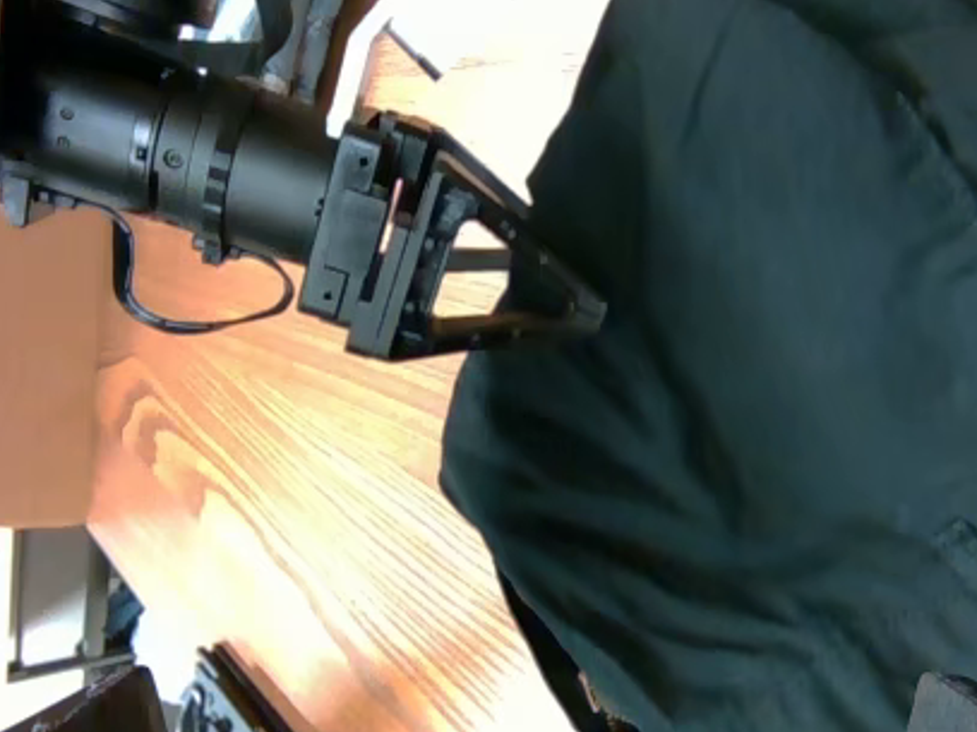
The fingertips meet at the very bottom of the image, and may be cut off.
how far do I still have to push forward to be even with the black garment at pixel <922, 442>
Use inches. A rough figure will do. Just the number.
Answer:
5
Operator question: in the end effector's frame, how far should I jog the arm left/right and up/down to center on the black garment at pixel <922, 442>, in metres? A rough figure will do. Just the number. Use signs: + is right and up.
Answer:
(0.11, -0.03)
